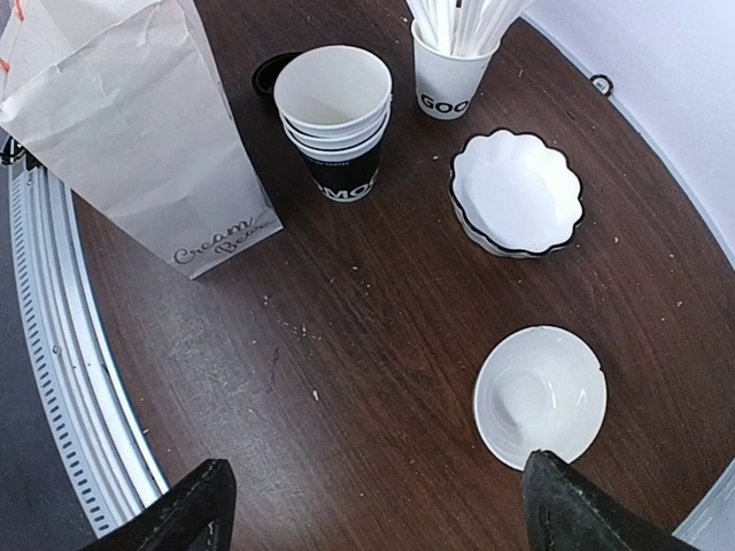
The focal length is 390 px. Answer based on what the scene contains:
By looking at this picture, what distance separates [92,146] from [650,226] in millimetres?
534

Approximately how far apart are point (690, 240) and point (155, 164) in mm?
566

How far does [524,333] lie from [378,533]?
0.220 m

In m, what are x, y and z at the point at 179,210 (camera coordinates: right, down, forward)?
(-0.145, -0.047, 0.266)

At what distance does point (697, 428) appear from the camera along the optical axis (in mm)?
313

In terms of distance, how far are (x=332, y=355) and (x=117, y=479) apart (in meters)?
0.273

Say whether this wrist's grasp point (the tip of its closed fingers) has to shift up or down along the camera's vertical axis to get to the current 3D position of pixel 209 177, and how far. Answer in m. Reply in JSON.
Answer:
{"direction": "up", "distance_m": 0.123}

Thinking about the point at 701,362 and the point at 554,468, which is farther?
the point at 701,362

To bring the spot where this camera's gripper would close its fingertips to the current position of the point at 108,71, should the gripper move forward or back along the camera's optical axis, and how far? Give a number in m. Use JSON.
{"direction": "forward", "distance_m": 0.050}

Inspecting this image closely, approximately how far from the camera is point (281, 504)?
0.308 metres

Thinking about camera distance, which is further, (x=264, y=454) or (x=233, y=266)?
(x=233, y=266)

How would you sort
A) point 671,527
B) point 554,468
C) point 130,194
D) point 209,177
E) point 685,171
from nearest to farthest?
point 554,468 < point 130,194 < point 209,177 < point 671,527 < point 685,171

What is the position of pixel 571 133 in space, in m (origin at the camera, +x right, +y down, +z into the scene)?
(0.246, -0.173, 0.421)

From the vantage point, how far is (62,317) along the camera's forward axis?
359 millimetres

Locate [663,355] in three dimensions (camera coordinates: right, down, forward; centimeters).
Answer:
(31.9, 9.1, 34.0)

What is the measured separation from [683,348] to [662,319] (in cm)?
4.7

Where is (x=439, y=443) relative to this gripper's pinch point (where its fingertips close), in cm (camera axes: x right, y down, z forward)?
(5.8, 9.9, 23.2)

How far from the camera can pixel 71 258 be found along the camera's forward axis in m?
0.381

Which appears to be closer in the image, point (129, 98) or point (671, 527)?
point (129, 98)

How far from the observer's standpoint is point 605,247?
37.7 centimetres

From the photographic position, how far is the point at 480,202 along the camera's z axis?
382 mm

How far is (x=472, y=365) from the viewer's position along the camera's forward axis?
34.4cm

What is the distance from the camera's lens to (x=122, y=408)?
1.089ft

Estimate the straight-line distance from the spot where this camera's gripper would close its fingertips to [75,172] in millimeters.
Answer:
224

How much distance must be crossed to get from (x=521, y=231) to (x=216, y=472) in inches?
14.03

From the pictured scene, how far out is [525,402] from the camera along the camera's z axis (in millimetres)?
320

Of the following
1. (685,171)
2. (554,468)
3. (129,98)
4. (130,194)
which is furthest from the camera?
(685,171)
